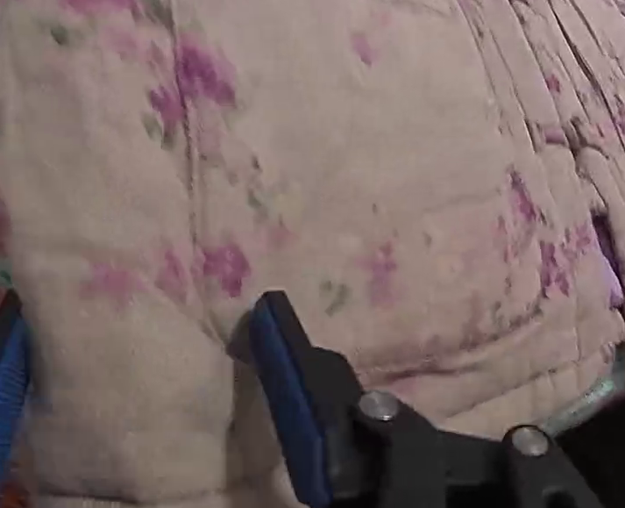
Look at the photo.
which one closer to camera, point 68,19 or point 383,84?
Point 68,19
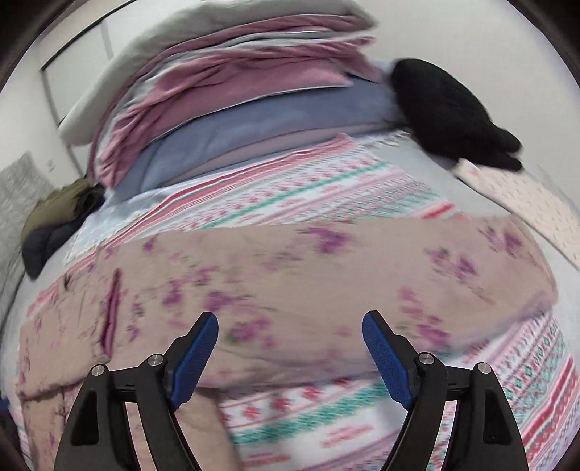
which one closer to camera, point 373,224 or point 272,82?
Point 373,224
